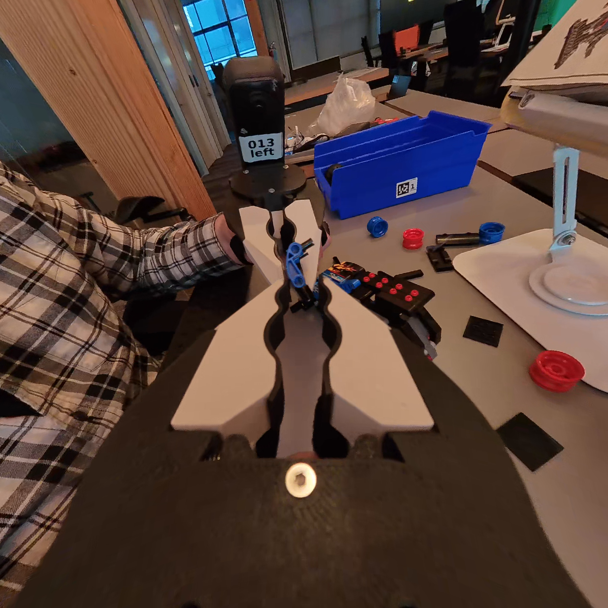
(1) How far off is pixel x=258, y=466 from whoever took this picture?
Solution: 5.1 cm
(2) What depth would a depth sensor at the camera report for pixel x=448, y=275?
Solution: 35.1 cm
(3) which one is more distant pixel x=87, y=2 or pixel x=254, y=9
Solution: pixel x=254, y=9
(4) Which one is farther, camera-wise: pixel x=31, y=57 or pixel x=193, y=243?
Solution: pixel x=31, y=57
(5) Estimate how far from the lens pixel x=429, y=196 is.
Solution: 51.7 cm
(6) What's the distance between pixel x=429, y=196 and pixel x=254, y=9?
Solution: 503.1 cm
